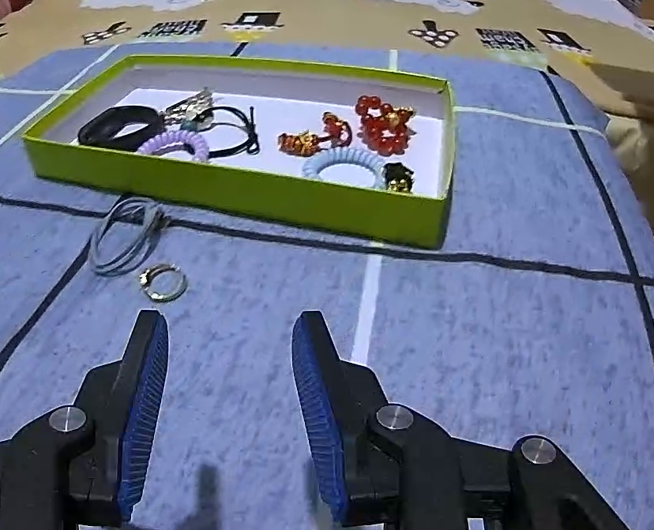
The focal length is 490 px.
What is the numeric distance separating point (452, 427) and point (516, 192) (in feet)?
0.553

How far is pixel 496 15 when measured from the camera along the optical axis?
2.633 ft

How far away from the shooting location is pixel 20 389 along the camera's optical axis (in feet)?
0.595

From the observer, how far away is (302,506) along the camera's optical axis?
16.2cm

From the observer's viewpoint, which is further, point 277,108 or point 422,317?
point 277,108

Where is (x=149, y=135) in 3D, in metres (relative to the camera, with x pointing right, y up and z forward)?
(-0.122, 0.090, 0.314)

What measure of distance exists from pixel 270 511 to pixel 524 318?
14.6 cm

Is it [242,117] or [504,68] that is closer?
[242,117]

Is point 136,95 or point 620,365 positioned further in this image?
point 136,95

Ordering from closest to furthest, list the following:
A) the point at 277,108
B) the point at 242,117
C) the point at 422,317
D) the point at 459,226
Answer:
the point at 422,317
the point at 459,226
the point at 242,117
the point at 277,108

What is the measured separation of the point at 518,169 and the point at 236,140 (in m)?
0.199

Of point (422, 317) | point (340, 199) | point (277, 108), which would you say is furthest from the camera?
point (277, 108)

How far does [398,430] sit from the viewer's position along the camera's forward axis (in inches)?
3.22

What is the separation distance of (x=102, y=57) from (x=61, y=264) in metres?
0.337

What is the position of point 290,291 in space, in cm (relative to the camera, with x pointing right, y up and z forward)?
(-1.8, -1.3, 23.6)

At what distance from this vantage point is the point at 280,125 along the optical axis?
34.5 centimetres

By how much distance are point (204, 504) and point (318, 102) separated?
30.6cm

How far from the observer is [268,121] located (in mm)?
350

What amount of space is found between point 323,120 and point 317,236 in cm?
10.9

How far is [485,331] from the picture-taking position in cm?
22.0

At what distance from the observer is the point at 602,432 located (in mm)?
181

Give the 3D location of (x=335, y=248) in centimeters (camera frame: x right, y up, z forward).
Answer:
(0.4, 0.8, 25.8)

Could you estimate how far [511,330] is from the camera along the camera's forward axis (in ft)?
0.724
